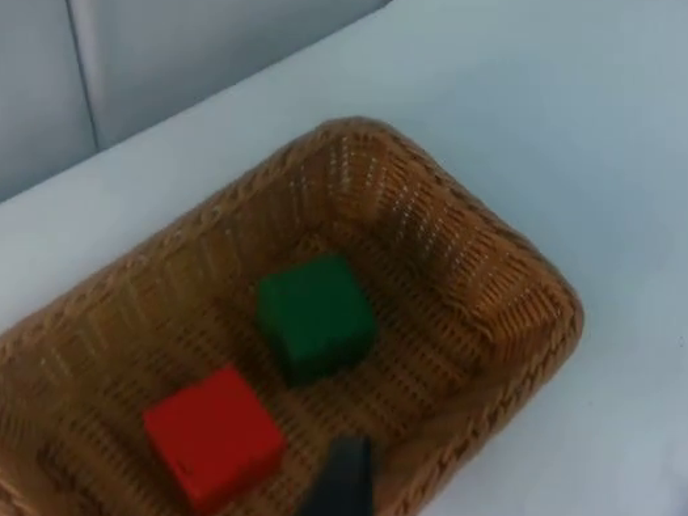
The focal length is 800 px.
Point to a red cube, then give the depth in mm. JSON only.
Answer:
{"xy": [214, 436], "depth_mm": 374}

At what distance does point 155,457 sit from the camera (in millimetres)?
416

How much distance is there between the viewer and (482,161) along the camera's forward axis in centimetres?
56.5

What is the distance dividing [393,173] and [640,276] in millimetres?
184

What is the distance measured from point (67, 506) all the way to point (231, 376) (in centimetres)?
9.9

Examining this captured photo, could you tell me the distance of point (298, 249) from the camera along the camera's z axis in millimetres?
492

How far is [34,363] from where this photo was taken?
0.396 m

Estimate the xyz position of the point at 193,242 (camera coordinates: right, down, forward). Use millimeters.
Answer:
(-81, -8, 432)

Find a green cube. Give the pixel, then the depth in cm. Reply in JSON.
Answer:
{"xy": [315, 316], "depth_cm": 41.5}

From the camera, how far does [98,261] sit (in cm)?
48.4

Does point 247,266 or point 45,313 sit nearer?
point 45,313

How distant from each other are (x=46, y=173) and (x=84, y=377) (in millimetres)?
186

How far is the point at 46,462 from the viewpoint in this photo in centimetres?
40.5

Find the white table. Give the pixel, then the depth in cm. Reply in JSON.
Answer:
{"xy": [613, 96], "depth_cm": 61.6}

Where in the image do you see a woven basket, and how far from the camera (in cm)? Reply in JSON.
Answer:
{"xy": [509, 282], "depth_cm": 46.1}

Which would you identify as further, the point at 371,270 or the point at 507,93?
the point at 507,93

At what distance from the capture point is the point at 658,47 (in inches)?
25.64

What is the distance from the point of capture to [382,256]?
499mm

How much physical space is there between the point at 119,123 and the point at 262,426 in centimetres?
27.9

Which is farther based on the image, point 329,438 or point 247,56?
point 247,56

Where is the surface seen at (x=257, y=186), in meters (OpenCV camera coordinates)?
(-0.048, -0.040, 0.450)
